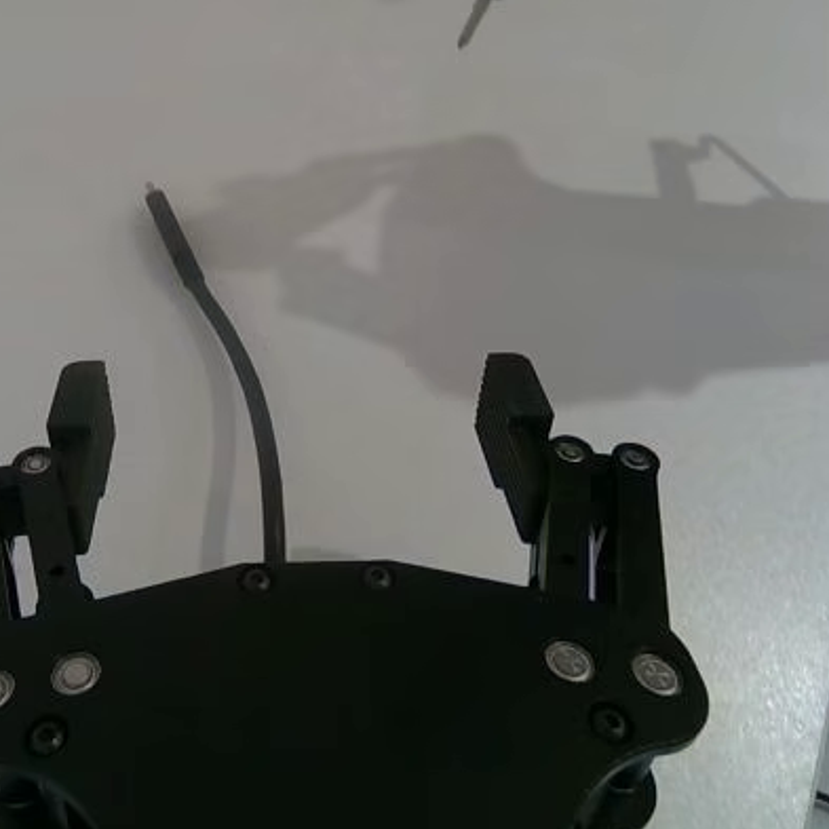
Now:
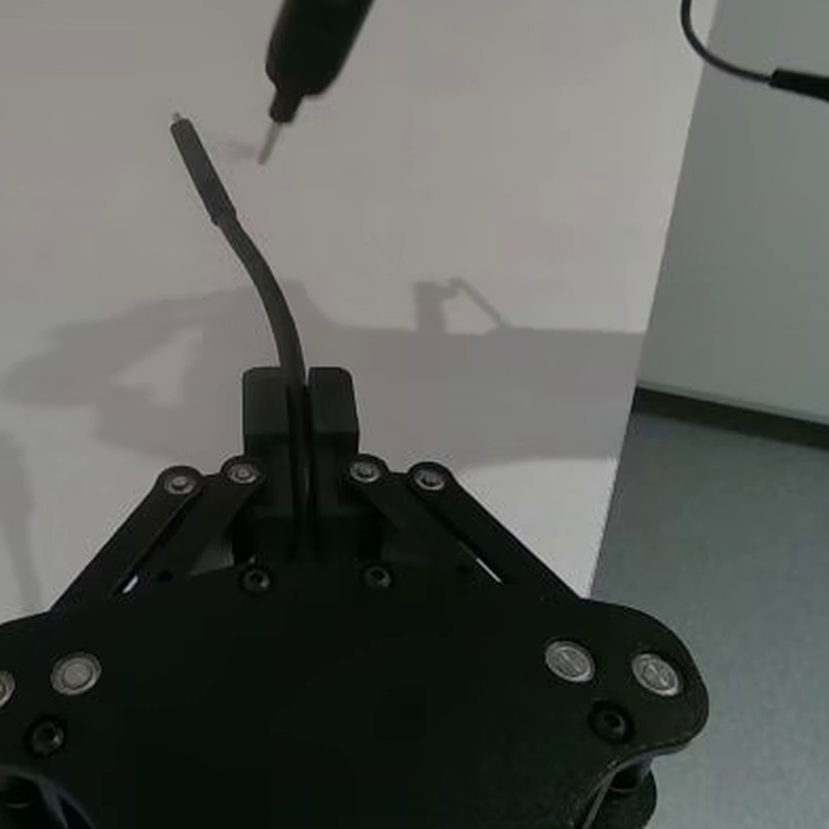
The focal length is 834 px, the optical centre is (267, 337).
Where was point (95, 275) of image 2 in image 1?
[272, 127]
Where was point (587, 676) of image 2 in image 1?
on the gripper
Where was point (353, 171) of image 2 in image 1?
[573, 11]
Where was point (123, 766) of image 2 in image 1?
on the gripper
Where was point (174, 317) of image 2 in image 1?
[363, 176]
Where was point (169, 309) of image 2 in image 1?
[358, 166]
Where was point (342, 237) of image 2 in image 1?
[563, 87]
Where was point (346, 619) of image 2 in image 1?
on the gripper
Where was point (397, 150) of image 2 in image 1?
out of view
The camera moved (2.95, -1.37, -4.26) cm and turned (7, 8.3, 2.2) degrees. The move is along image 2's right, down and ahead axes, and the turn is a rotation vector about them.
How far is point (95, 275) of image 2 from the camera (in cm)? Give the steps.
Match in image 1: (272, 127)
Lens distortion: small
Without the rotation = (272, 127) rotated by (-7, -8.3, -2.2) degrees = (146, 233)
Parallax in x = 146 - 95 = 51 px
Pixels from centre = 146 - 267 = -121 px
Depth = (focal length * move right - pixels from centre * move ahead) / parallax = (834 * 2.95 - (-121) * (-4.26)) / 51 = (2460.3 - 515.46) / 51 = 1944.84 / 51 = 38.1 cm
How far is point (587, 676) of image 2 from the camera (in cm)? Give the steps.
Match in image 1: it moves with the camera, so can't triangulate
Estimated depth: about 10.3 cm
